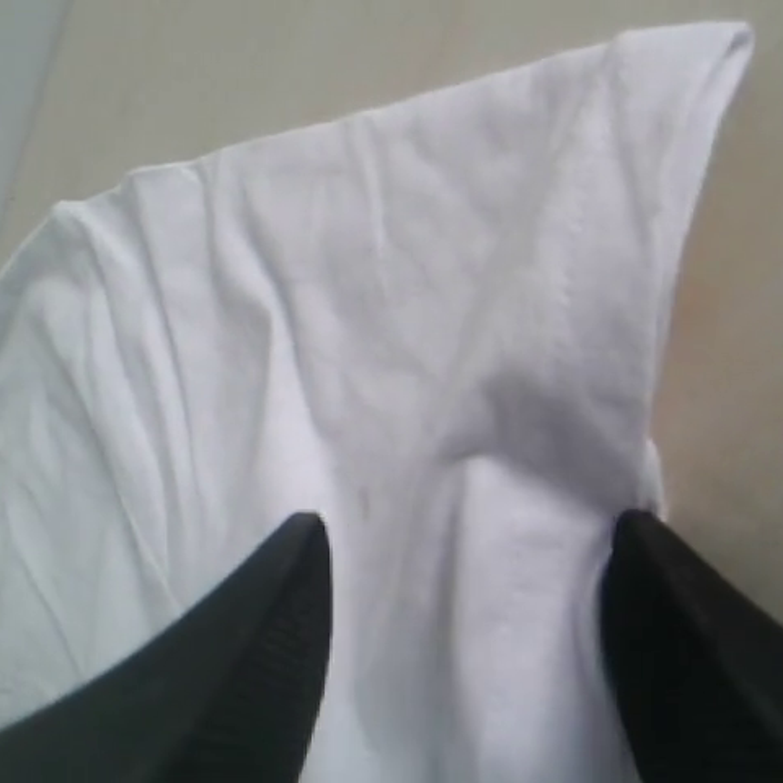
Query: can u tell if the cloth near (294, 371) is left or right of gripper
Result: left
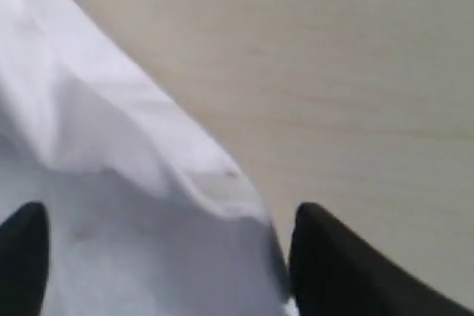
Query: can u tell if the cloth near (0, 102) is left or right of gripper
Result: left
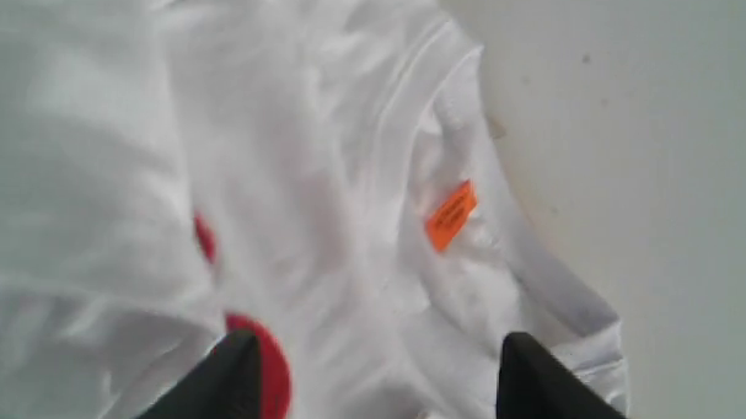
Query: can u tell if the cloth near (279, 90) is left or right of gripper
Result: left
